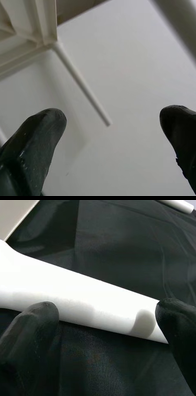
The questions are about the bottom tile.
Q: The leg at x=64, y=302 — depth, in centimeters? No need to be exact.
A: 11
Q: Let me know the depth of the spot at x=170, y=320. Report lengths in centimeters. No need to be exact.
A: 8
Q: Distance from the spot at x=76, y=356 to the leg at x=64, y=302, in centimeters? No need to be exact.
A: 4
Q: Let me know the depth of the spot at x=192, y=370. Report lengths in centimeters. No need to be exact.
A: 7
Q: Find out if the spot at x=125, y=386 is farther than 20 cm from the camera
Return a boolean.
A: false
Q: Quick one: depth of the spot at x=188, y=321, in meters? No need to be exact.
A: 0.07
